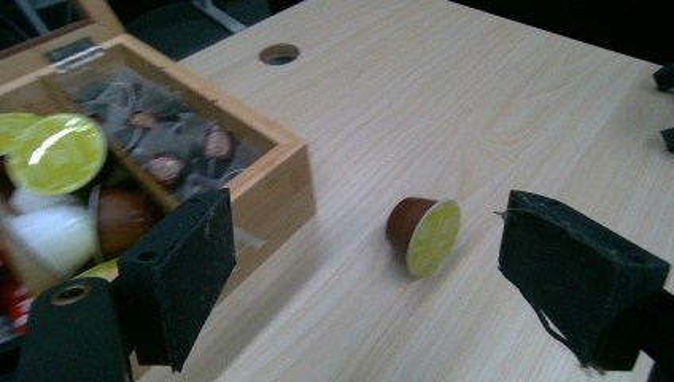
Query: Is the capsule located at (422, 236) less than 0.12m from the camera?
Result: no
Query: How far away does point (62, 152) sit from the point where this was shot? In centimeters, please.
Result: 21.1cm
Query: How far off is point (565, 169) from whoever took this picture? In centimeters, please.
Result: 29.0cm
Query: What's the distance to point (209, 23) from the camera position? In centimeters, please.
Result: 188.6cm
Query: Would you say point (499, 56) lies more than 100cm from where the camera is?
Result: no
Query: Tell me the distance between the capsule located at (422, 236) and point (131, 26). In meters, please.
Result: 2.299m
